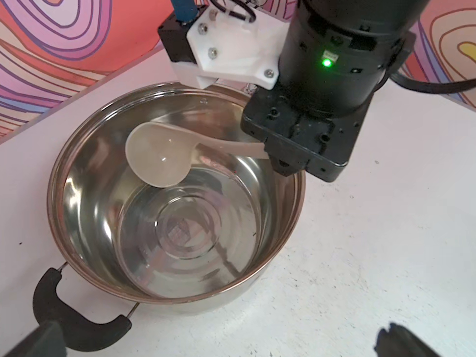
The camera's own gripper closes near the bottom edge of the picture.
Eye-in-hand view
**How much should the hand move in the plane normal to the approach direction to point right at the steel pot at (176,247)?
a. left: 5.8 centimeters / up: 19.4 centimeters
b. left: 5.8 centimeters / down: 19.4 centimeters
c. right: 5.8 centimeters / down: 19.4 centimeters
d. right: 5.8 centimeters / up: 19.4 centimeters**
b. left: 5.8 centimeters / down: 19.4 centimeters

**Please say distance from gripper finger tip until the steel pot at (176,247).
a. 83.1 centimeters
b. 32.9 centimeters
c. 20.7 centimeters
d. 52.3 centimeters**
b. 32.9 centimeters

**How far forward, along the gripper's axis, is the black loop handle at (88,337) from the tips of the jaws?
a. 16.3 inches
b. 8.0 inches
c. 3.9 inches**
c. 3.9 inches

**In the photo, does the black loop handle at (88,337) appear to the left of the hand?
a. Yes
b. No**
a. Yes

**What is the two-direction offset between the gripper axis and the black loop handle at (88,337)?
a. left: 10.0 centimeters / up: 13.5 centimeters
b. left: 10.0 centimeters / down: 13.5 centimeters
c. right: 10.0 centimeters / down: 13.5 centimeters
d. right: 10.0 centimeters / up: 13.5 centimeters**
b. left: 10.0 centimeters / down: 13.5 centimeters

